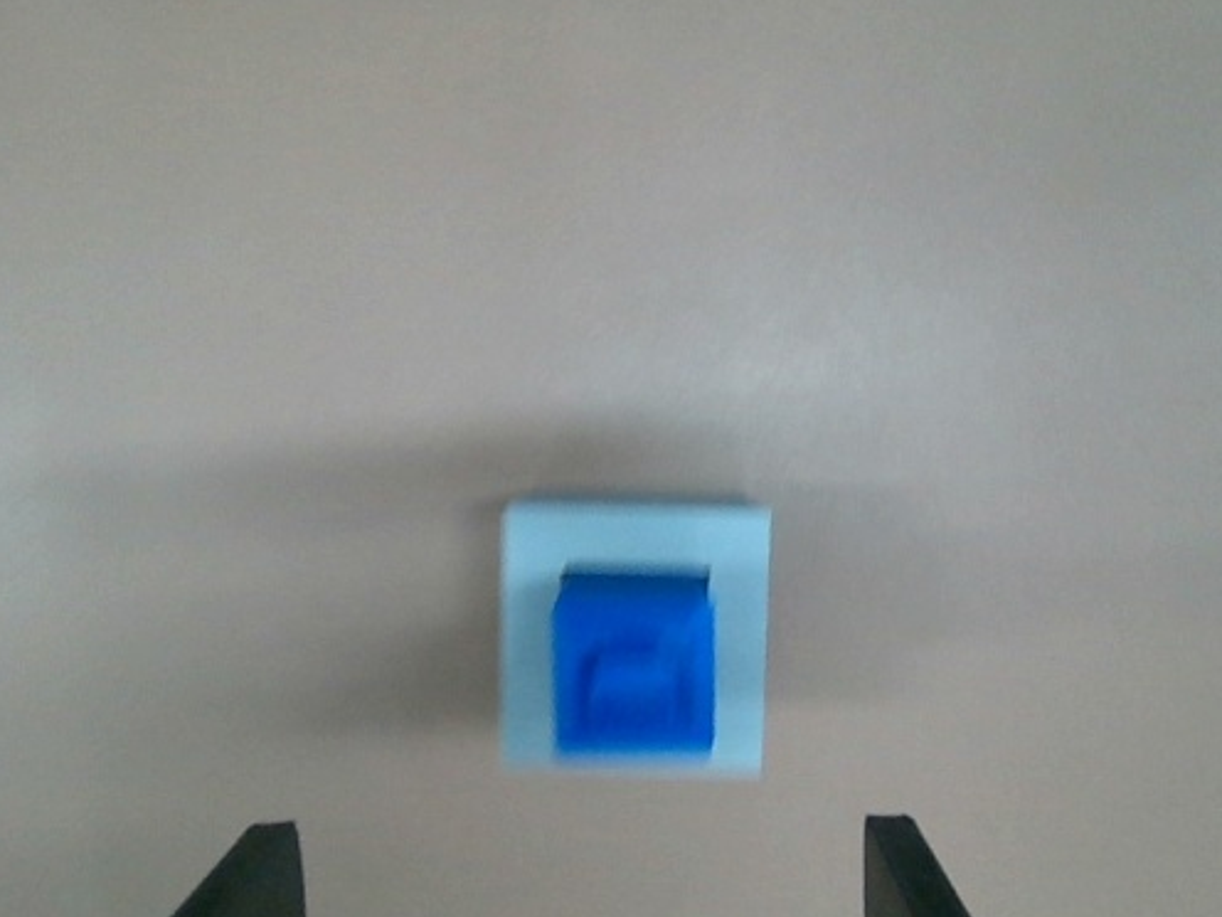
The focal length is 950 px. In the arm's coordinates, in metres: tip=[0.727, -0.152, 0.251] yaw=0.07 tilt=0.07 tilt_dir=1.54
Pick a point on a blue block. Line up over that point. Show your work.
Blue block: pixel (631, 632)
Spot straight below the gripper: (620, 629)
Error right in the image ≈ 0.004 m
Error up in the image ≈ 0.000 m
Image right, in the arm's axes = (cos(yaw), sin(yaw)) = (cos(0.07), sin(0.07)) = (0.998, 0.070)
Image up, in the arm's axes = (-sin(yaw), cos(yaw)) = (-0.070, 0.998)
Move = error right · image right + error up · image up = 0.004 · (0.998, 0.070) + 0.000 · (-0.070, 0.998) = (0.004, 0.000) m
New position = tip + move = (0.727, -0.152) + (0.004, 0.000) = (0.731, -0.152) m
Distance to move = √(0.004² + 0.000²) = 0.004 m
Lined up before the move (within 0.02 m)? 0.004 < 0.02, so yes
